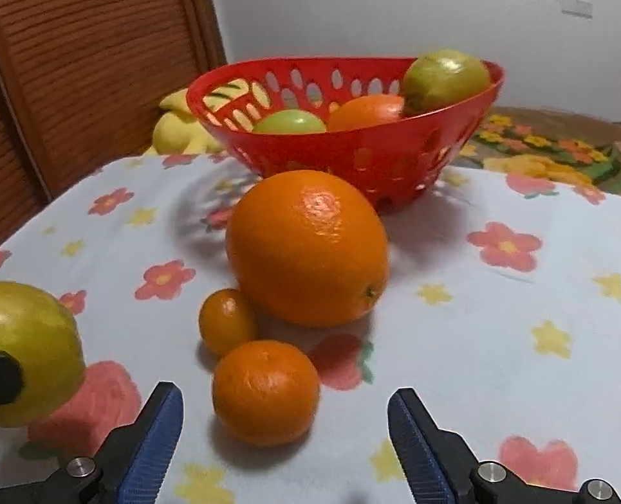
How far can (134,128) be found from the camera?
0.98 m

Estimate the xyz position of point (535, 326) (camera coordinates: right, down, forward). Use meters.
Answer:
(0.125, 0.038, 0.191)

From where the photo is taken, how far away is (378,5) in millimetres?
1722

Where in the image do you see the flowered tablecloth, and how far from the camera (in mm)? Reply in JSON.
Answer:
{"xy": [585, 324], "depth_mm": 185}

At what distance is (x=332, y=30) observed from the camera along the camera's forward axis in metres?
1.89

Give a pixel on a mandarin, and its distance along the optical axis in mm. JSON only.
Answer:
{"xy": [267, 393], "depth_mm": 141}

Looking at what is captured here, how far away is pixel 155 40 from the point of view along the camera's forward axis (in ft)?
3.22

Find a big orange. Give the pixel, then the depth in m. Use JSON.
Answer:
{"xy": [308, 246], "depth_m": 0.169}

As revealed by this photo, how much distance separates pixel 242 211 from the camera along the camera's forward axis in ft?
0.62

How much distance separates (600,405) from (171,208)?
13.98 inches

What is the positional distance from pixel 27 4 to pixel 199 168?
2.306 ft

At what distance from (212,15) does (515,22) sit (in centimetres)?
160.6

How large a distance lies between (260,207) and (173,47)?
1143 millimetres

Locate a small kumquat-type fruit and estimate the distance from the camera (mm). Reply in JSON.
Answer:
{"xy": [228, 322], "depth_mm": 189}

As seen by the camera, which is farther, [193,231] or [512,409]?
[193,231]

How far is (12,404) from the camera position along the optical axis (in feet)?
0.34

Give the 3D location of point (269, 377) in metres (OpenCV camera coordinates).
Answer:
(-0.015, 0.048, 0.145)

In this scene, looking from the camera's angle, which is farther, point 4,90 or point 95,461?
point 4,90

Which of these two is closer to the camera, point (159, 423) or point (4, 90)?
point (159, 423)

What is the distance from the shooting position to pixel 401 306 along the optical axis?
0.716ft

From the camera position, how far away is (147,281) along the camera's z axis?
265 millimetres
